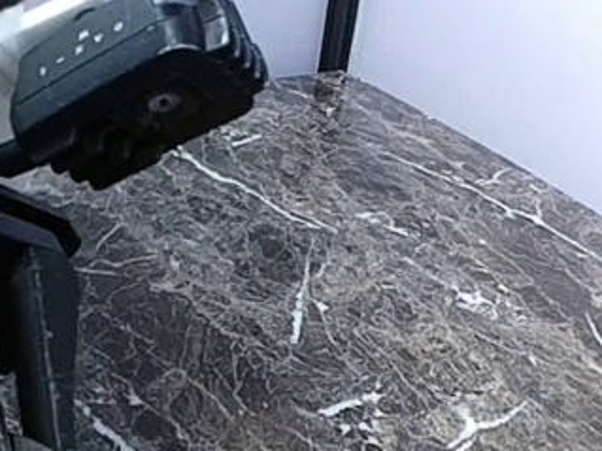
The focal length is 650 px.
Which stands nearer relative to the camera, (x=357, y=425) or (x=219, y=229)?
(x=357, y=425)

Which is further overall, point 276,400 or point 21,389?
point 276,400

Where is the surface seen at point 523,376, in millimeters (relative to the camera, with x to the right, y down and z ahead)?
(140, 92, 380)

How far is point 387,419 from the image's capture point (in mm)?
333

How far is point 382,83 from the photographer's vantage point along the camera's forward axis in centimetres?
83.0

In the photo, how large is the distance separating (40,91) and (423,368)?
298mm

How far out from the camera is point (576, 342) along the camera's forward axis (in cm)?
41.9

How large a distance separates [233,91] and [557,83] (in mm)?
588

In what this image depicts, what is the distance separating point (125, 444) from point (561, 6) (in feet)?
1.911

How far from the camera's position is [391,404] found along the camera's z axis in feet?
1.125

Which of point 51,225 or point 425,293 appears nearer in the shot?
point 51,225

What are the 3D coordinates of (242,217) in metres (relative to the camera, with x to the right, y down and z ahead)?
(-0.044, -0.006, 0.480)

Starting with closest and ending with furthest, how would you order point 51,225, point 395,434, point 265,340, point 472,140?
point 51,225 < point 395,434 < point 265,340 < point 472,140

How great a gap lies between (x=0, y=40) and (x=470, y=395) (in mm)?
315

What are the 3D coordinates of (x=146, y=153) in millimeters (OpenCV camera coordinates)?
(-36, -17, 149)

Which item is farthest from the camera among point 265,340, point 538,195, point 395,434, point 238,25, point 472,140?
point 472,140

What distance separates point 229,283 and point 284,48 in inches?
19.56

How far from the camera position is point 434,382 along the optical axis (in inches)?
14.31

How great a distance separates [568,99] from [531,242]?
0.200 m

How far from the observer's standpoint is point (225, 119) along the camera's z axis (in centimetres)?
14.9

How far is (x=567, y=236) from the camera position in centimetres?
54.4

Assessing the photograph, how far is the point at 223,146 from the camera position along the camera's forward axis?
22.79 inches

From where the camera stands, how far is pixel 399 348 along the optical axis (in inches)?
15.18
